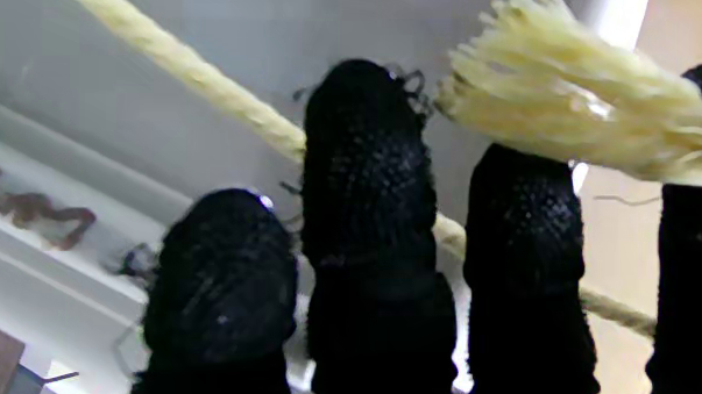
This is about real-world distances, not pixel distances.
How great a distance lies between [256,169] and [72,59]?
4.8 centimetres

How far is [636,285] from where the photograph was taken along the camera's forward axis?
1.146ft

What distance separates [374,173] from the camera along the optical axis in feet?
0.286

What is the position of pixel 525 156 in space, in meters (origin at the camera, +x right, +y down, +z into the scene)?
(0.028, -0.006, 0.098)

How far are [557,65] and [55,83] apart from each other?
0.373 feet

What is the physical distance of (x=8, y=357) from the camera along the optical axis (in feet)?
1.670

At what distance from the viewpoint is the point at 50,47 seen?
15.4cm

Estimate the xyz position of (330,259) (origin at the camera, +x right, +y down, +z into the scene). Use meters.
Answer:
(-0.002, 0.009, 0.090)

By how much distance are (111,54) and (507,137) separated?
0.311 feet

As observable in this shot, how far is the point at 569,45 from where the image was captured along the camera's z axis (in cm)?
8.5

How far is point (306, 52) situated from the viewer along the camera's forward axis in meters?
0.141

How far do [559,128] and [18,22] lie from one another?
12.5 centimetres

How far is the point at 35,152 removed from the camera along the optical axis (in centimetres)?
15.1

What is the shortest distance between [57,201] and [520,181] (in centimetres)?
9.6

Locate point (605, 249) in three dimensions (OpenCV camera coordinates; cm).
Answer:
(14.9, 3.1, 35.1)

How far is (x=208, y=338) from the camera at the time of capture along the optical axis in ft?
0.296

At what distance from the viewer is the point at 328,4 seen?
5.48 inches
